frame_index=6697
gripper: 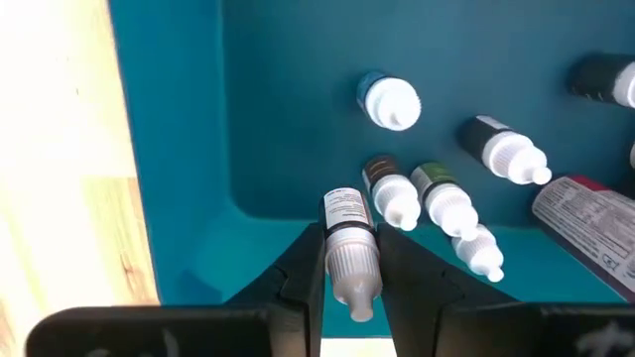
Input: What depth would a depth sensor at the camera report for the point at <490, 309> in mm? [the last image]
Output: Roughly 45 mm from the viewpoint.
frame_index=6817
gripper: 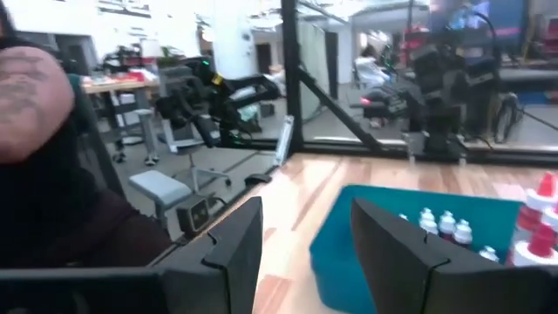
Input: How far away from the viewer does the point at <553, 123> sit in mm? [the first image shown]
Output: I'd estimate 157 mm.
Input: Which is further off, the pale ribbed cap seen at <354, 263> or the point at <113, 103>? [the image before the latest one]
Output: I'd go with the point at <113, 103>.
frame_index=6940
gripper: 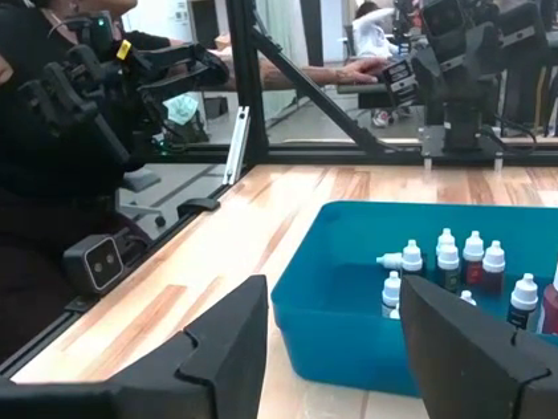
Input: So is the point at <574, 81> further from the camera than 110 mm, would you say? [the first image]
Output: Yes.
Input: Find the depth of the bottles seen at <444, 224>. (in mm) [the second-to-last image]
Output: Looks like 368 mm.
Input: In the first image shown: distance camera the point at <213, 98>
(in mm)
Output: I'd say 136 mm.
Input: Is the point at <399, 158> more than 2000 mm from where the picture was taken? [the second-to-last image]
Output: No.
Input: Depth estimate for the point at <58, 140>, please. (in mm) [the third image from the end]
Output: It's roughly 157 mm from the lens.
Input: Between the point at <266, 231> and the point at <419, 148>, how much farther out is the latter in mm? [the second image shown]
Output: By about 230 mm.
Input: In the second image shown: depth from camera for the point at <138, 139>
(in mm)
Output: I'd estimate 3275 mm.
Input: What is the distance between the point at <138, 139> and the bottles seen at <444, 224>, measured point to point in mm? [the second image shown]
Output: Best guess: 3464 mm.
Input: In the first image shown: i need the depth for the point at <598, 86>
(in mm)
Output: Roughly 133 mm from the viewpoint.
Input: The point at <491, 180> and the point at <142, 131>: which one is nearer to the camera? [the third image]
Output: The point at <491, 180> sits closer.
